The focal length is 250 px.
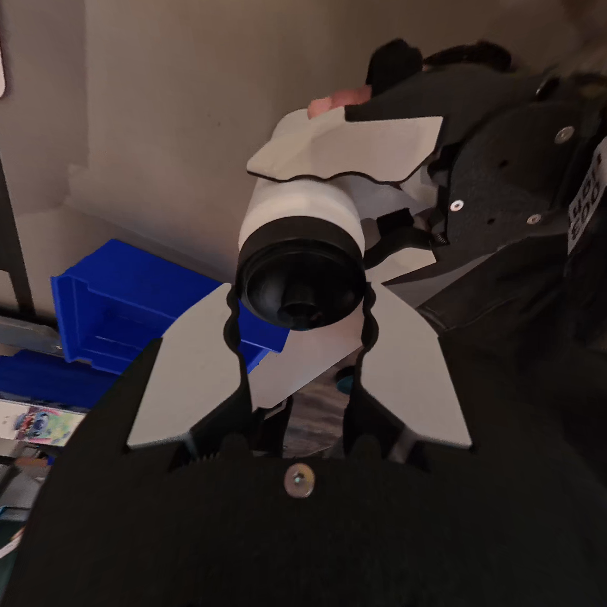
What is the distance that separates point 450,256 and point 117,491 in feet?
0.596

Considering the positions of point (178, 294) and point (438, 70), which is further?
point (178, 294)

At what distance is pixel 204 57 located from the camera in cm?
22.1

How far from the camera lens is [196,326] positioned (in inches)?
3.71

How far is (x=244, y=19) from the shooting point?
205mm

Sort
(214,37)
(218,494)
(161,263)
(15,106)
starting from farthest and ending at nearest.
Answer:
(161,263), (15,106), (214,37), (218,494)

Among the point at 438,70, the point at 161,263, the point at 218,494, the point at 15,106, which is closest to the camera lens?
the point at 218,494

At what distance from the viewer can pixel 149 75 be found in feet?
0.757

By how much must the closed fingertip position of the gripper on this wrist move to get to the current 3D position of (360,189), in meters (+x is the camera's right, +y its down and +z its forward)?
(0.068, -0.125, 0.157)

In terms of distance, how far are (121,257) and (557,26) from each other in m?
0.492

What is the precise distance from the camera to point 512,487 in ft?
0.169

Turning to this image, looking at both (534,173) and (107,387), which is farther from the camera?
(107,387)

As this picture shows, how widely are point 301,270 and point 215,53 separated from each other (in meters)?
0.239

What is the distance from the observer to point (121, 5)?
0.201 meters

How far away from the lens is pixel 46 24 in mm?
209

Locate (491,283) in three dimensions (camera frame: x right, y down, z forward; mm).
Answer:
(324, -34, 440)

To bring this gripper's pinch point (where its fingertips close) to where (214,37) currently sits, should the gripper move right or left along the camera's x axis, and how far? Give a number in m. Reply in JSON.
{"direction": "left", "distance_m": 0.073}

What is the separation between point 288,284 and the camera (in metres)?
0.116

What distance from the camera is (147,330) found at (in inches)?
19.34

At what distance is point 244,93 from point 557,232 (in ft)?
0.911

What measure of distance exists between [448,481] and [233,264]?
0.373 m

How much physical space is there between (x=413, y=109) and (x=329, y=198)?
47 millimetres

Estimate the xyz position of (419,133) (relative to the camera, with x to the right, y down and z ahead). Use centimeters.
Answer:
(5.0, -7.4, 11.0)

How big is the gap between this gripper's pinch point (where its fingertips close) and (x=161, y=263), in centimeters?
30.9

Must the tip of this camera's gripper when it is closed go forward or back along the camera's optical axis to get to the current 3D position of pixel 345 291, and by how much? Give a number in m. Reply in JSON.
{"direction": "back", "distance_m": 0.021}

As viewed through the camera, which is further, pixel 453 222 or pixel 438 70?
pixel 453 222

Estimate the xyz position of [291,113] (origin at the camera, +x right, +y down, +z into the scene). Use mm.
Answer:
(-11, -181, 243)
